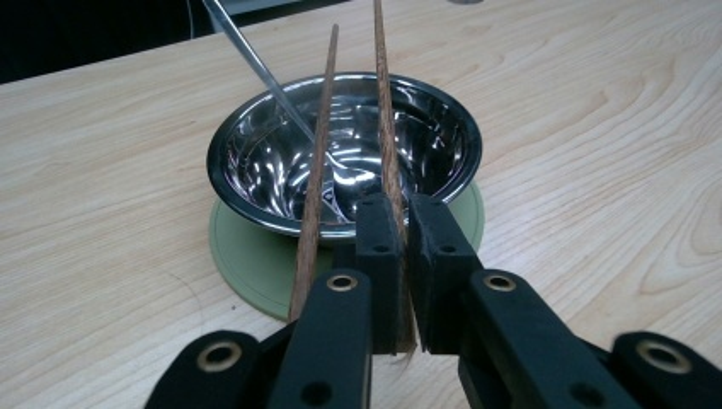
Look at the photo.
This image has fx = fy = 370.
The green mat near (247, 263) is at a depth of 0.193 metres.
Of the spot at pixel (278, 280) and the metal spoon near (256, 65), the one farther from the camera is the metal spoon near (256, 65).
The depth of the spot at pixel (515, 43) is 0.377 metres.
Along the optical axis, the spot at pixel (326, 28) is offset behind the spot at pixel (475, 370) by 0.351 metres.
Going straight from the green mat near (247, 263) to the steel bowl near (256, 161) covers 0.056 metres.
Between the steel bowl near (256, 161) and the spot at pixel (610, 334), the one lying at greater depth is the steel bowl near (256, 161).
From the viewpoint of this photo, the spot at pixel (188, 149) is 0.273 metres away.
